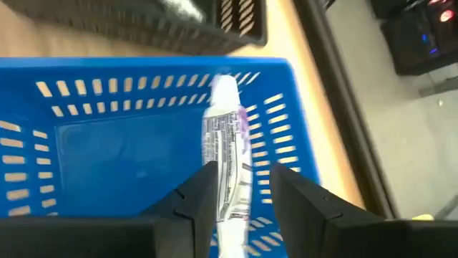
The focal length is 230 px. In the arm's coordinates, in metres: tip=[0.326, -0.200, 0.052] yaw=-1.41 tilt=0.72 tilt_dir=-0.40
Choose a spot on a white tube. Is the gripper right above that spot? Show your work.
White tube: pixel (226, 147)
Where the gripper would land: (240, 171)
Gap right in the picture ≈ -0.008 m
Gap up in the picture ≈ 0.012 m
Picture right, in the arm's axes = (cos(yaw), sin(yaw)) = (cos(-1.41), sin(-1.41)) = (0.160, -0.987)
Picture up, in the arm's axes = (-sin(yaw), cos(yaw)) = (0.987, 0.160)
Move = gap right × picture right + gap up × picture up = -0.008 × (0.160, -0.987) + 0.012 × (0.987, 0.160) = (0.011, 0.010) m
Target = tip + move = (0.326, -0.200) + (0.011, 0.010) = (0.337, -0.190) m
Distance to move = √(0.011² + 0.010²) = 0.015 m
Lined up (within 0.02 m)? 0.015 < 0.02, so yes
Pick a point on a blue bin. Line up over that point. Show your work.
Blue bin: pixel (101, 115)
Where the gripper would land: (240, 171)
Gap right in the picture ≈ -0.069 m
Gap up in the picture ≈ 0.033 m
Picture right, in the arm's axes = (cos(yaw), sin(yaw)) = (cos(-1.41), sin(-1.41)) = (0.160, -0.987)
Picture up, in the arm's axes = (-sin(yaw), cos(yaw)) = (0.987, 0.160)
Move = gap right × picture right + gap up × picture up = -0.069 × (0.160, -0.987) + 0.033 × (0.987, 0.160) = (0.022, 0.073) m
Target = tip + move = (0.326, -0.200) + (0.022, 0.073) = (0.348, -0.127) m
Distance to move = √(0.022² + 0.073²) = 0.076 m
Lined up before the move (within 0.02 m)? 0.076 ≥ 0.02, so no
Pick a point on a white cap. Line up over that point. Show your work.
White cap: pixel (225, 89)
Where the gripper would land: (240, 171)
Gap right in the picture ≈ -0.008 m
Gap up in the picture ≈ 0.044 m
Picture right, in the arm's axes = (cos(yaw), sin(yaw)) = (cos(-1.41), sin(-1.41)) = (0.160, -0.987)
Picture up, in the arm's axes = (-sin(yaw), cos(yaw)) = (0.987, 0.160)
Move = gap right × picture right + gap up × picture up = -0.008 × (0.160, -0.987) + 0.044 × (0.987, 0.160) = (0.042, 0.015) m
Target = tip + move = (0.326, -0.200) + (0.042, 0.015) = (0.368, -0.185) m
Distance to move = √(0.042² + 0.015²) = 0.045 m
Lined up before the move (within 0.02 m)? 0.045 ≥ 0.02, so no
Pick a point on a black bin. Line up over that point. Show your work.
Black bin: pixel (129, 20)
Where the gripper would land: (240, 171)
Gap right in the picture ≈ -0.059 m
Gap up in the picture ≈ 0.084 m
Picture right, in the arm's axes = (cos(yaw), sin(yaw)) = (cos(-1.41), sin(-1.41)) = (0.160, -0.987)
Picture up, in the arm's axes = (-sin(yaw), cos(yaw)) = (0.987, 0.160)
Move = gap right × picture right + gap up × picture up = -0.059 × (0.160, -0.987) + 0.084 × (0.987, 0.160) = (0.073, 0.072) m
Target = tip + move = (0.326, -0.200) + (0.073, 0.072) = (0.399, -0.128) m
Distance to move = √(0.073² + 0.072²) = 0.103 m
Lined up before the move (within 0.02 m)? 0.103 ≥ 0.02, so no
